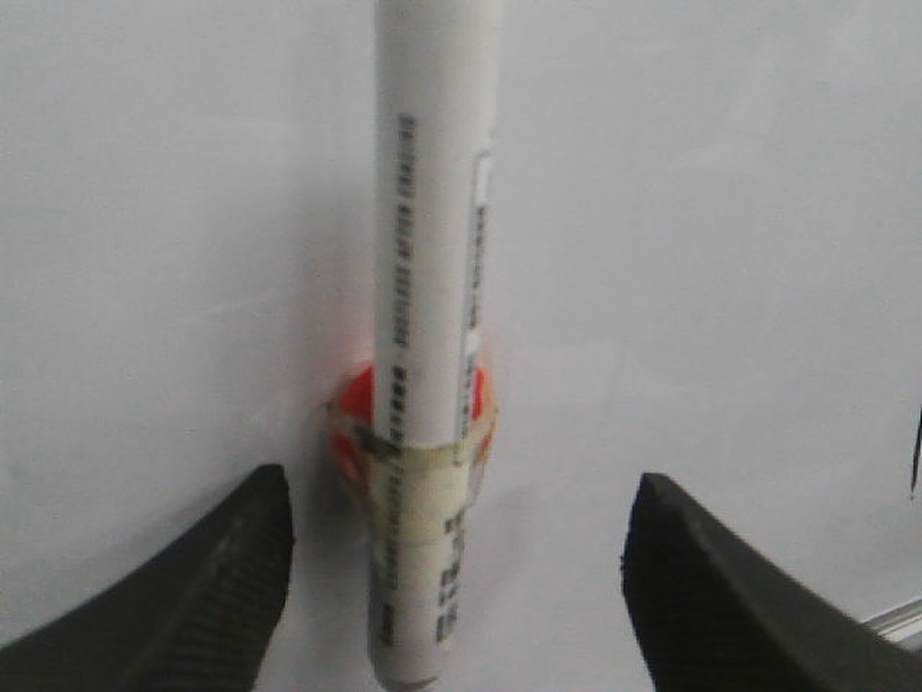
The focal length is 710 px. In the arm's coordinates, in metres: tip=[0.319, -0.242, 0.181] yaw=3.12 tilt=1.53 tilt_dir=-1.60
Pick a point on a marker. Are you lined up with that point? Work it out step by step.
Marker: at (437, 43)
Spot straight below the gripper: (459, 519)
Gap right in the image ≈ -0.008 m
Gap up in the image ≈ -0.007 m, after correcting for the viewing angle (in raw pixels, the point is above the landing spot)
Image right, in the arm's axes = (cos(yaw), sin(yaw)) = (cos(3.12), sin(3.12)) = (-1.000, 0.022)
Image up, in the arm's axes = (-sin(yaw), cos(yaw)) = (-0.022, -1.000)
Move = gap right × image right + gap up × image up = -0.008 × (-1.000, 0.022) + (-0.007) × (-0.022, -1.000) = (0.008, 0.007) m
New position = tip + move = (0.319, -0.242) + (0.008, 0.007) = (0.327, -0.235) m
Distance to move = √(0.008² + 0.007²) = 0.011 m
Lined up (within 0.02 m)? 0.011 < 0.02, so yes
